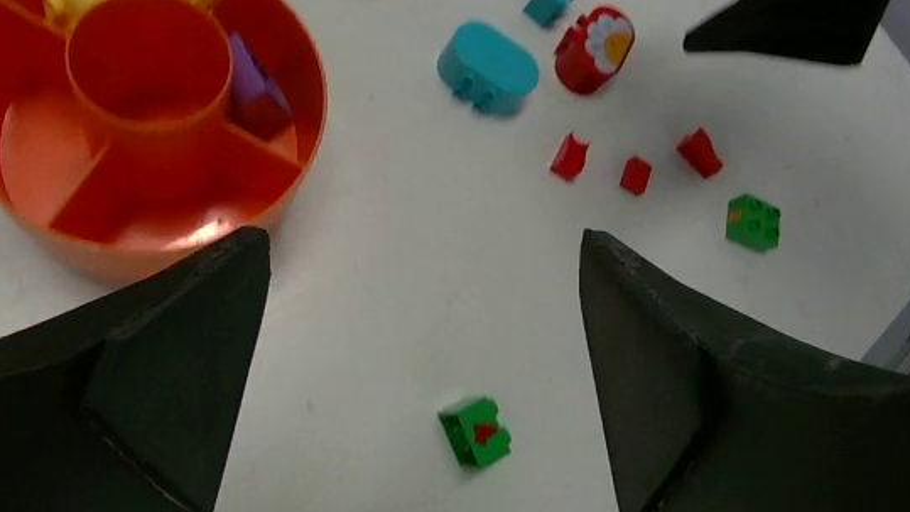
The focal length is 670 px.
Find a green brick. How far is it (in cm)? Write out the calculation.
Position in the image: (752, 218)
Opposite edges: (726, 223), (779, 223)
Span in the image = 779 − 726 = 53 px
Actual span ≈ 3.8 cm
Depth = focal length × actual span ÷ span in the image = 670 × 3.8 ÷ 53 = 48.0 cm
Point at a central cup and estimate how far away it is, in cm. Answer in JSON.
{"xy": [147, 54], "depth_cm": 29.3}
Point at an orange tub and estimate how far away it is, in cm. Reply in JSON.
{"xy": [98, 130], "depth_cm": 26.3}
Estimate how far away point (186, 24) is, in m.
0.282
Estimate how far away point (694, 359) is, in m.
0.078
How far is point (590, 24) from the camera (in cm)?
47.2
